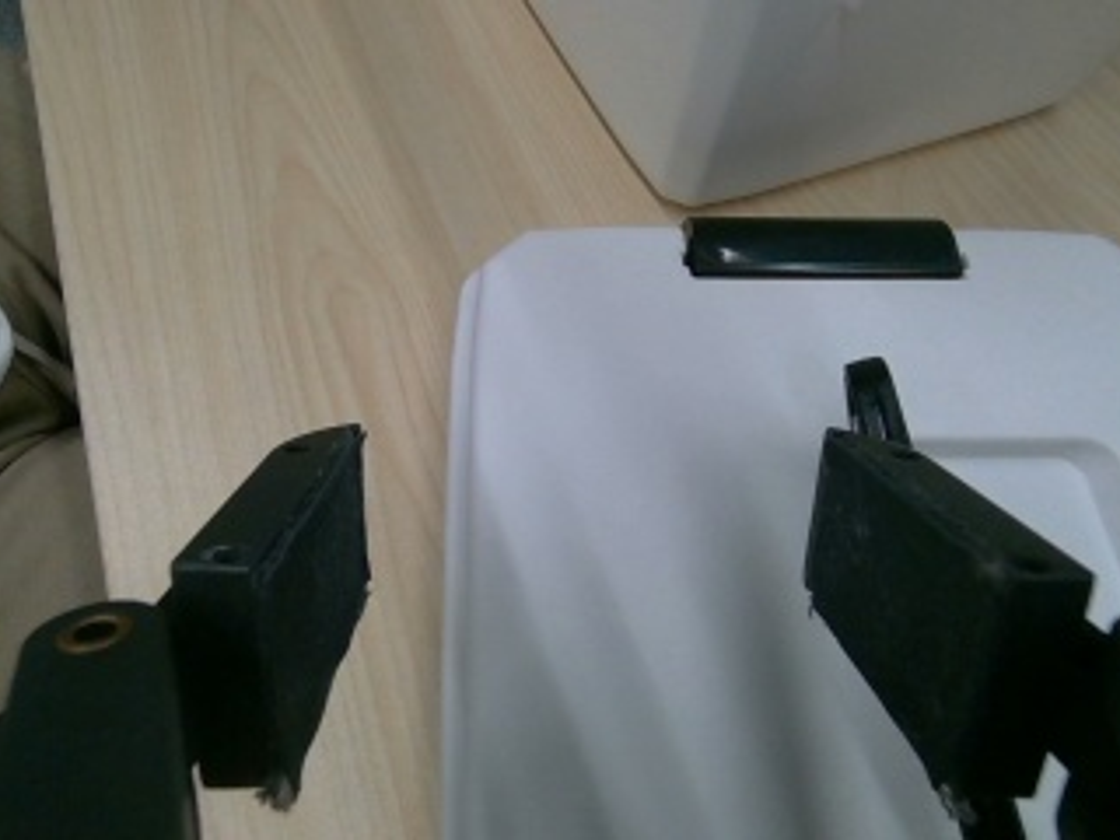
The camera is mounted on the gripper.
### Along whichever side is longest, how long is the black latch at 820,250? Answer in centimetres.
approximately 6.6 cm

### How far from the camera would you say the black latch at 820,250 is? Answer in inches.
approximately 7.1 in

